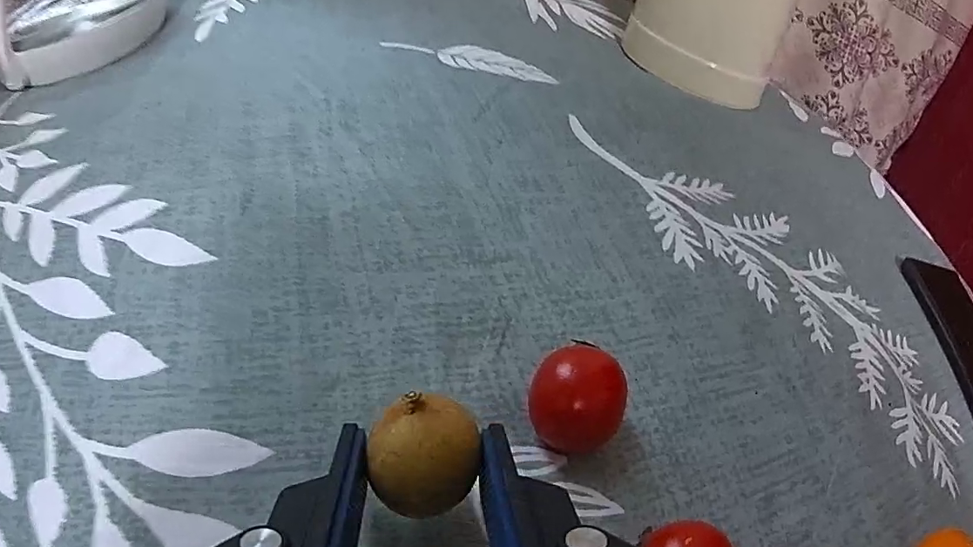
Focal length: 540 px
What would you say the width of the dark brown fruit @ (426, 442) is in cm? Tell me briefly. A grasp on the dark brown fruit @ (426, 442) requires a jaw opening of about 2.4 cm.
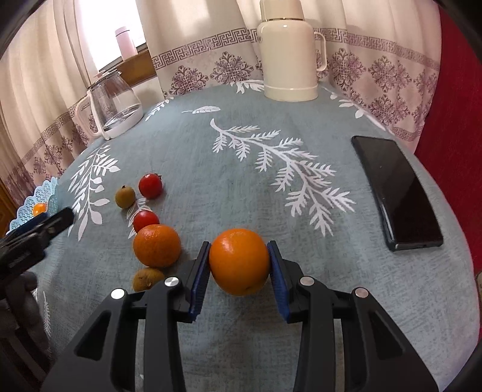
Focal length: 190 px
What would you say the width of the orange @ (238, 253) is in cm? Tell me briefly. A grasp on the orange @ (238, 253) requires a jaw opening of about 3.3 cm.
